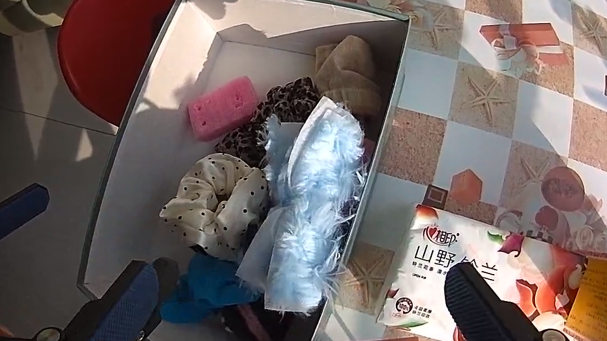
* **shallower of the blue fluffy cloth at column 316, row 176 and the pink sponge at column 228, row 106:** blue fluffy cloth
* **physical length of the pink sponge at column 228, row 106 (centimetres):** 7.2
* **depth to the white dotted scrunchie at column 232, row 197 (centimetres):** 23.6
